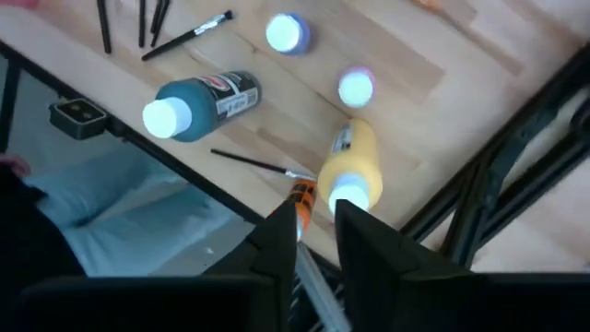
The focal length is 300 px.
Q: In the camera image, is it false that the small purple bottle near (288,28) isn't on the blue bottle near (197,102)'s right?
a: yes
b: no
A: a
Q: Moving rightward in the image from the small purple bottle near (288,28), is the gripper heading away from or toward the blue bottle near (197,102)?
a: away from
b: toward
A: a
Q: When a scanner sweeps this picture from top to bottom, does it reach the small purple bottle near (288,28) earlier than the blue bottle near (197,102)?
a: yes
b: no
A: a
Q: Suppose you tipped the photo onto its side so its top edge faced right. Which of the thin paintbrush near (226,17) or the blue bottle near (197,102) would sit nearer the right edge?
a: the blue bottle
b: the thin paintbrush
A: b
